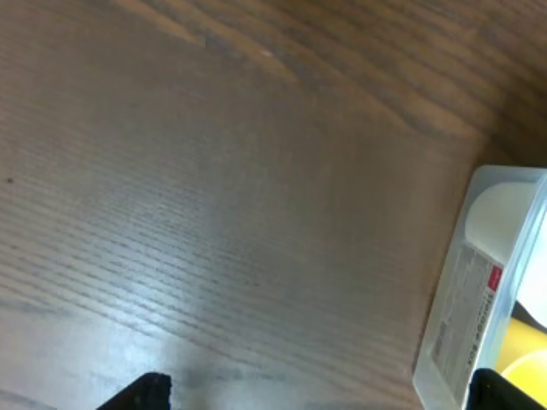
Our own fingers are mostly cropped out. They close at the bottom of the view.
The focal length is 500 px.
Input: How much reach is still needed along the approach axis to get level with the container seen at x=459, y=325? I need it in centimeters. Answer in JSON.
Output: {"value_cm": 16.1}
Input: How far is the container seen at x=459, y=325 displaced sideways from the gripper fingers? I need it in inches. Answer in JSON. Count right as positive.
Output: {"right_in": 3.4}
